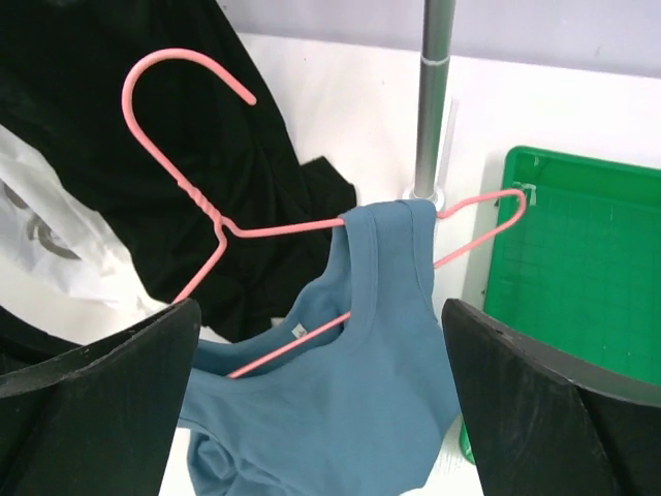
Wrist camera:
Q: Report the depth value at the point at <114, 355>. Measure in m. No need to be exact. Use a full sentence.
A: Along the camera's viewing axis, the point at <114, 355> is 0.09 m out.
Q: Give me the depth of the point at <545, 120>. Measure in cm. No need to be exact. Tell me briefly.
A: The point at <545, 120> sits 59 cm from the camera.
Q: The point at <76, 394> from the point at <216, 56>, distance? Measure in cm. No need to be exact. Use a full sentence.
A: In the real scene, the point at <76, 394> and the point at <216, 56> are separated by 47 cm, point to point.
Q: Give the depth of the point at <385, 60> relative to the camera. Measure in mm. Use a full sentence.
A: The distance between the lens and the point at <385, 60> is 661 mm.
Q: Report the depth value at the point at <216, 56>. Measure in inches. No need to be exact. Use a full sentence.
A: The camera is separated from the point at <216, 56> by 18 in.
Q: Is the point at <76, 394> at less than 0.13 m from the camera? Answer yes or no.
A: Yes.
